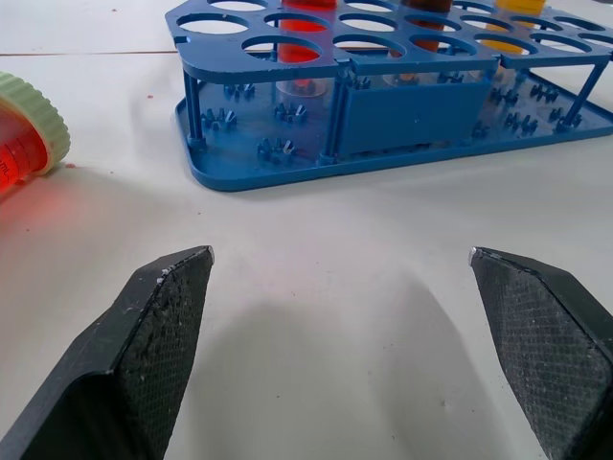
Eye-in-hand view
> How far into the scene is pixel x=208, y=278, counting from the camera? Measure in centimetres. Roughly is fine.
About 10 cm.
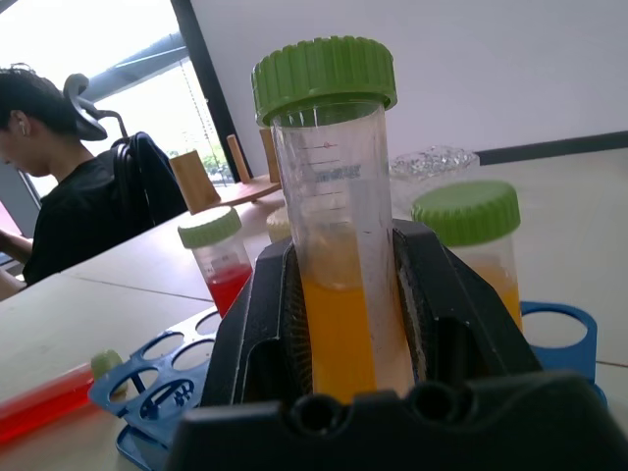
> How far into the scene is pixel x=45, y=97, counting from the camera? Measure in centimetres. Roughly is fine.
About 102 cm.
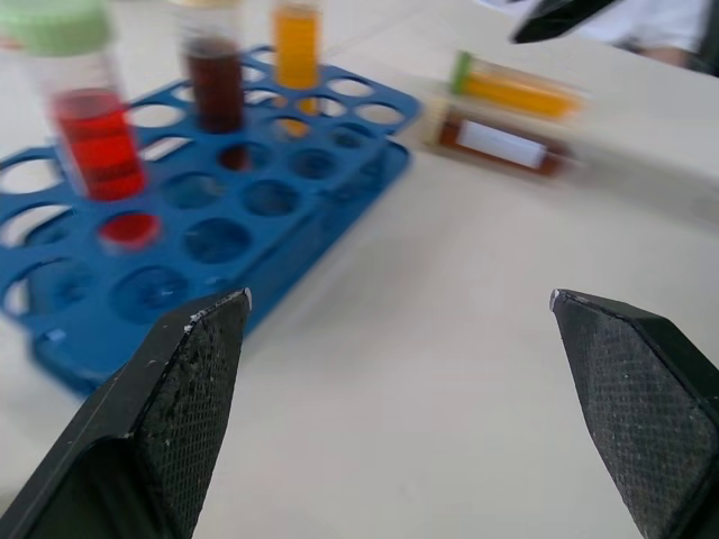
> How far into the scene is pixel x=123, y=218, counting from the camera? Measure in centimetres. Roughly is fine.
About 19 cm.
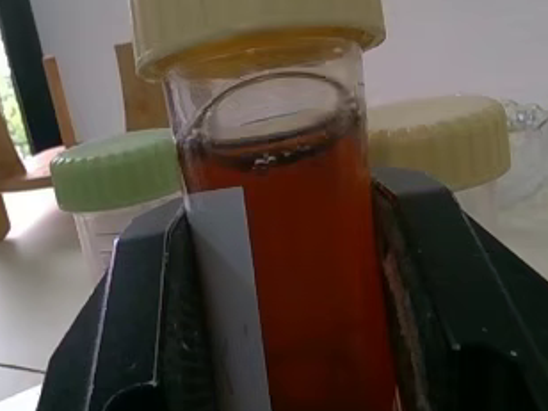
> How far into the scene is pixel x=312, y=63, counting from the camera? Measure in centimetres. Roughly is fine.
About 8 cm.
